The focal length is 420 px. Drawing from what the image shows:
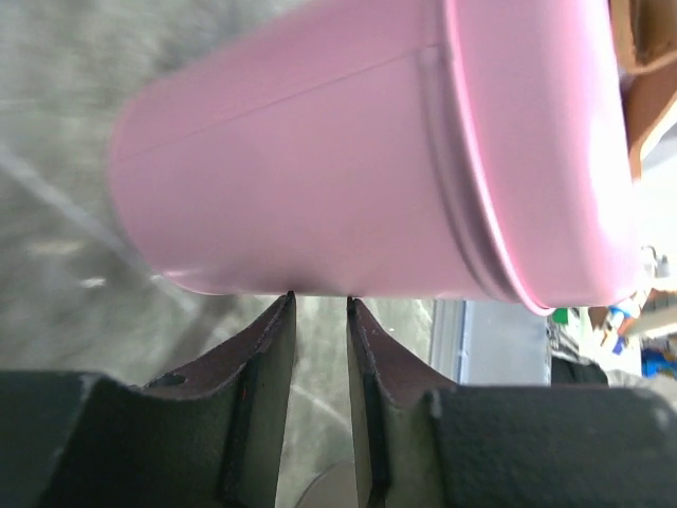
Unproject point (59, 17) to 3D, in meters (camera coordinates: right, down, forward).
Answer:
(-0.101, -0.087, 0.149)

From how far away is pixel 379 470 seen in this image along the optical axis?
2.41 inches

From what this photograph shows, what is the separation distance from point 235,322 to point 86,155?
3.90 inches

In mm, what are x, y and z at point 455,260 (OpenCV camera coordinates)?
(28, 1, 99)

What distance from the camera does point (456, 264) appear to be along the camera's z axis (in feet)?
0.33

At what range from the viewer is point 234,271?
143 millimetres

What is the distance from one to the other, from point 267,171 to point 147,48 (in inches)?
4.47

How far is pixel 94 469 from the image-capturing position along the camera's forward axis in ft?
0.12

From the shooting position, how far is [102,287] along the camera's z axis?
0.16m

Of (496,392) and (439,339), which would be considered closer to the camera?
(496,392)

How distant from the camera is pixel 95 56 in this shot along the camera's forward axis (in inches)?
6.23

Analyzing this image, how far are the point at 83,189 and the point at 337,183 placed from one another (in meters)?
0.11

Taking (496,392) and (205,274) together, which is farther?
(205,274)

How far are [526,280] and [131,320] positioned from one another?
14.7 cm

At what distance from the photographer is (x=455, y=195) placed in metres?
0.09

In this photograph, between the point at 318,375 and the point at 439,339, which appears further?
the point at 439,339

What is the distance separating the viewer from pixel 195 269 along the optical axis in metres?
0.15

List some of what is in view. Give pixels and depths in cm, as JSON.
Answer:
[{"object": "pink wall", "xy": [318, 159], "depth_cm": 9.8}]
